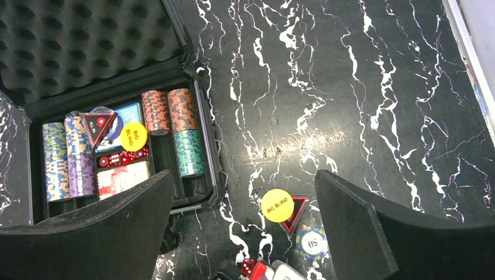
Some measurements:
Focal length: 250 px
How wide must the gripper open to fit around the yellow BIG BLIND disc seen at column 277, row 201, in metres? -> 0.049 metres
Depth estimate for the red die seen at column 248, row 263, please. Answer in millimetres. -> 366 millimetres
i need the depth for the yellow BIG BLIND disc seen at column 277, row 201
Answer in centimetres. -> 37.3 centimetres
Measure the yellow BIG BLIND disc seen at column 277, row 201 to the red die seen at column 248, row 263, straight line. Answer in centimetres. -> 9.9 centimetres
